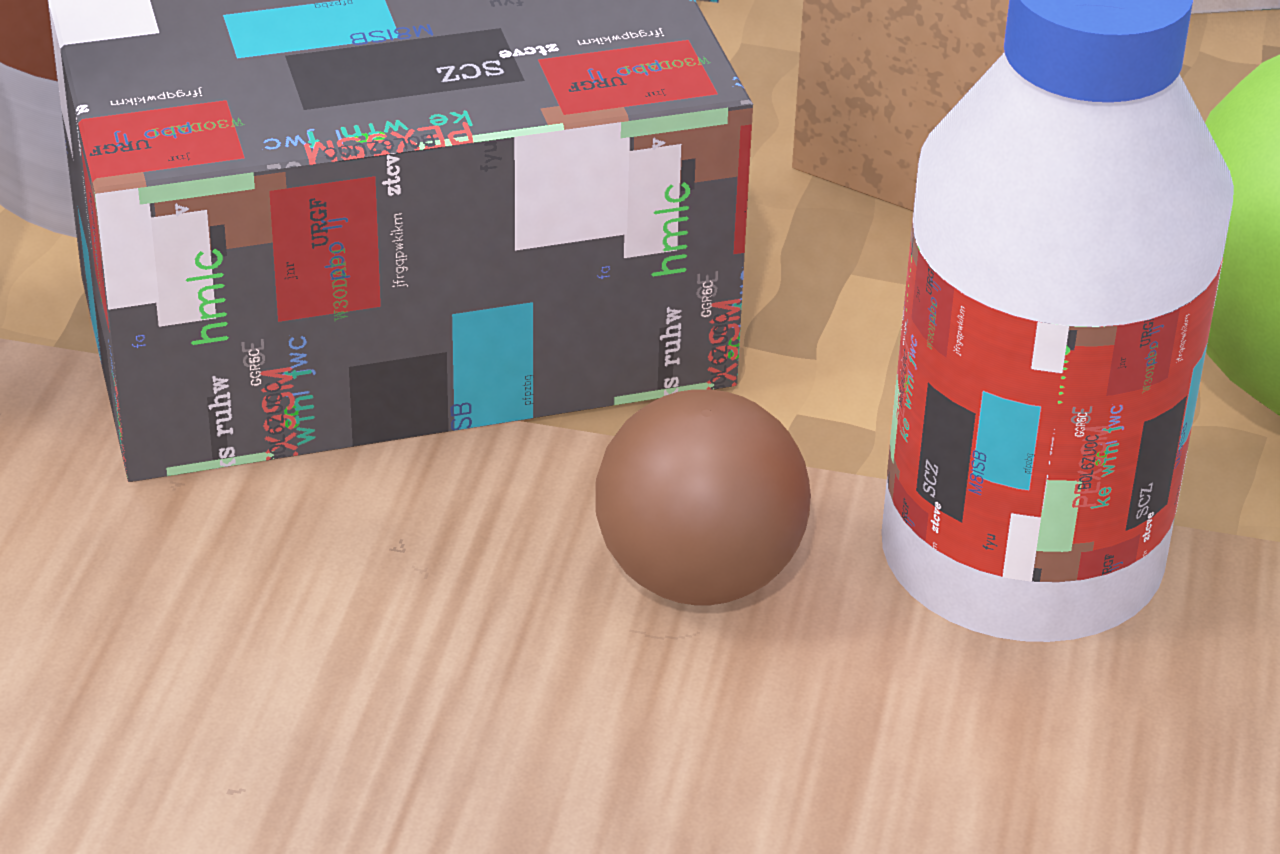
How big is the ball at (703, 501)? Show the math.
Real span ~ 3.9 cm
Edge pixels: (703, 389), (703, 604)
Apparent span = 604 - 389 = 215 px
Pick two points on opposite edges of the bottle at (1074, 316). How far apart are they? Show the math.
Real span ~ 5.3 cm
Edge pixels: (905, 298), (1208, 331)
Apparent span = sqrt((1208 - 905)**2 + (331 - 298)**2) = 305 px
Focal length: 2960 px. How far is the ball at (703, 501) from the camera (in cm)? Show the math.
Depth = focal length * real span / apparent span = 2960 * 3.9 / 215 = 53.7 cm
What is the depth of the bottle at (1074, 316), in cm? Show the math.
Depth = focal length * real span / apparent span = 2960 * 5.3 / 305 = 51.4 cm
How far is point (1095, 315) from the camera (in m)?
0.499
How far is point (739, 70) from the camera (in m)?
0.698
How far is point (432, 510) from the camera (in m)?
0.572
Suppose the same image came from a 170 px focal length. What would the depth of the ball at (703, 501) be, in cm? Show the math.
Depth = focal length * real span / apparent span = 170 * 3.9 / 215 = 3.1 cm
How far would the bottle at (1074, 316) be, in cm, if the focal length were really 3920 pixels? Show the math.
Depth = focal length * real span / apparent span = 3920 * 5.3 / 305 = 68.1 cm
